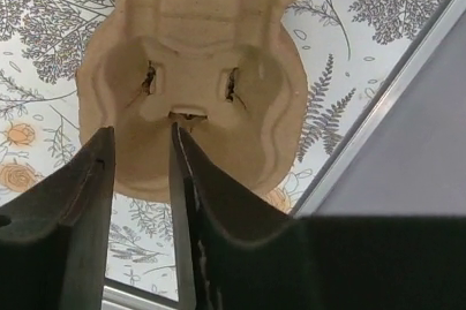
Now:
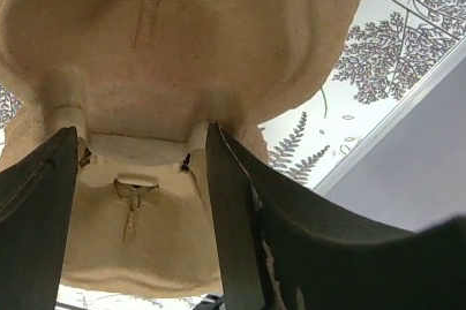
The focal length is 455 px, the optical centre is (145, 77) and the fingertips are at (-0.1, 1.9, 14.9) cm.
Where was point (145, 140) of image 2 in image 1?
[204, 21]
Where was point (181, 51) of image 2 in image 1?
out of view
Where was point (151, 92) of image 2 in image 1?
out of view
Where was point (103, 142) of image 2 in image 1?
[170, 26]
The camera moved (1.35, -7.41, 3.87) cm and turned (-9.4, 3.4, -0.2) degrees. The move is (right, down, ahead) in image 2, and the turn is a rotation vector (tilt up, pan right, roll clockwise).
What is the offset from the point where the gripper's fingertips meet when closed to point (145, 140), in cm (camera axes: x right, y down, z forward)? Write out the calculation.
Same point in image 1: (204, 21)
Lens distortion: small
Without the rotation = (204, 21) rotated by (9.4, -3.4, 0.2) degrees = (179, -56)
Shift in y = -56 − 140 = -196 px
Pixels from centre = -56 − 77 = -133 px
Depth = (focal length × move down − pixels from centre × move ahead) / shift = (455 × (-7.41) − (-133) × 3.87) / (-196) = (-3371.55 − (-514.71)) / (-196) = -2856.84 / (-196) = 14.6 cm
Right of the camera = (x − centre x) × depth / focal length = (145 − 145) × 14.6 / 455 = 0.0 cm
Down from the camera = (y − centre y) × depth / focal length = (140 − 77) × 14.6 / 455 = 2.0 cm
Offset = (right, down, depth) − fingertips = (0.0, 2.0, 14.6) − (-0.1, 1.9, 14.9) = (0.1, 0.1, -0.3) cm
Would the fingertips close on that exact spot? yes
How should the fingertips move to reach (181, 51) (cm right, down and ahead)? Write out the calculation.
Same point in image 1: out of view, so can't triangulate
Depth by eye ≈ 14.8 cm
Right of the camera = (x − centre x) × depth / focal length = (181 − 145) × 14.8 / 455 = 1.2 cm
Down from the camera = (y − centre y) × depth / focal length = (51 − 77) × 14.8 / 455 = -0.8 cm
Offset = (right, down, depth) − fingertips = (1.2, -0.8, 14.8) − (-0.1, 1.9, 14.9) = (1.3, -2.7, -0.1) cm
Would the fingertips close on that exact spot? no
